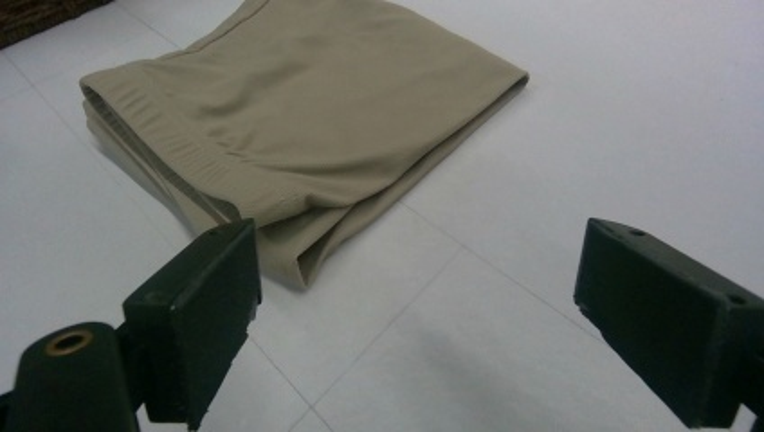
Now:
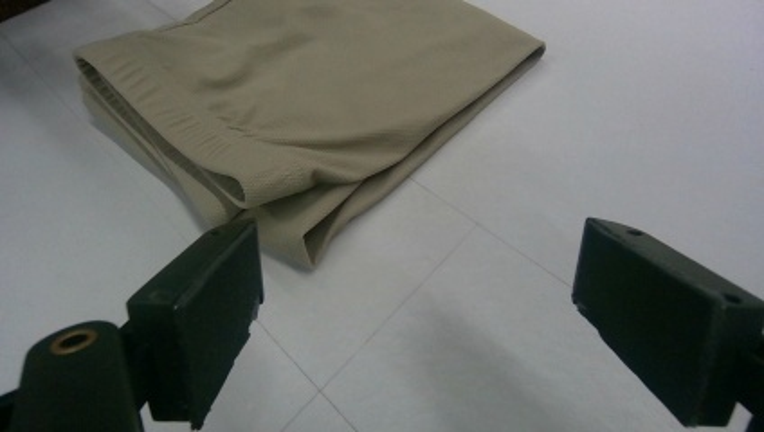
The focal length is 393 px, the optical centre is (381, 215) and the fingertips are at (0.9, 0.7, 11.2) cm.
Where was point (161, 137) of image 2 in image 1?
[162, 162]
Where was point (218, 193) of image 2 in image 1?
[216, 216]
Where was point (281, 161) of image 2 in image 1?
[276, 186]
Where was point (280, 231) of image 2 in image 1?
[275, 253]
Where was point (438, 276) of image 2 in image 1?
[425, 296]
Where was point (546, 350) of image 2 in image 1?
[527, 368]
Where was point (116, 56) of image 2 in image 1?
[120, 84]
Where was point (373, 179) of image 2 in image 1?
[364, 203]
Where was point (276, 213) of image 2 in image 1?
[272, 236]
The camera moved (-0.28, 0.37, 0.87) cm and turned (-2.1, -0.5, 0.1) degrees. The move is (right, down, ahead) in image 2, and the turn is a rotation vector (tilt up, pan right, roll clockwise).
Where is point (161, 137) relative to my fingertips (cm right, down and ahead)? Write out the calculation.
Same point in image 1: (162, 162)
Lens distortion: small
Without the rotation = (162, 162) rotated by (2.1, 0.5, -0.1) degrees = (165, 148)
Disparity in y = 148 − 137 = 11 px
Pixels from centre = 148 − 215 = -67 px
Depth = (focal length × move down − pixels from centre × move ahead) / disparity = (393 × 0.37 − (-67) × 0.87) / 11 = (145.41 − (-58.29)) / 11 = 203.7 / 11 = 18.5 cm
Right of the camera = (x − centre x) × depth / focal length = (161 − 381) × 18.5 / 393 = -10.4 cm
Down from the camera = (y − centre y) × depth / focal length = (137 − 215) × 18.5 / 393 = -3.7 cm
Offset = (right, down, depth) − fingertips = (-10.4, -3.7, 18.5) − (0.9, 0.7, 11.2) = (-11.3, -4.4, 7.3) cm
Would the fingertips close on that exact spot? no
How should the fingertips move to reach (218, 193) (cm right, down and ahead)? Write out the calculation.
Same point in image 1: (216, 216)
Lens distortion: small
Without the rotation = (216, 216) rotated by (2.1, 0.5, -0.1) degrees = (220, 202)
Disparity in y = 202 − 193 = 9 px, too small to triangulate
Depth by eye ≈ 16.5 cm
Right of the camera = (x − centre x) × depth / focal length = (218 − 381) × 16.5 / 393 = -6.8 cm
Down from the camera = (y − centre y) × depth / focal length = (193 − 215) × 16.5 / 393 = -0.9 cm
Offset = (right, down, depth) − fingertips = (-6.8, -0.9, 16.5) − (0.9, 0.7, 11.2) = (-7.7, -1.6, 5.3) cm
Would the fingertips close on that exact spot? no
